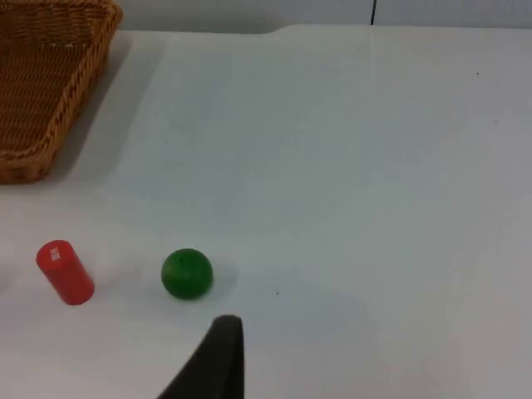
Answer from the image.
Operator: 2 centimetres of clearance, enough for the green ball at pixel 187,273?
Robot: No
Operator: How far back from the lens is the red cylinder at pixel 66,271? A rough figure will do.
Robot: Depth: 40 centimetres.
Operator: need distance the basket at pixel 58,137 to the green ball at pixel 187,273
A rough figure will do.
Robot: Roughly 23 centimetres.
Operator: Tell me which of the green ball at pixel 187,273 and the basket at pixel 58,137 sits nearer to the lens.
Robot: Closer: the green ball
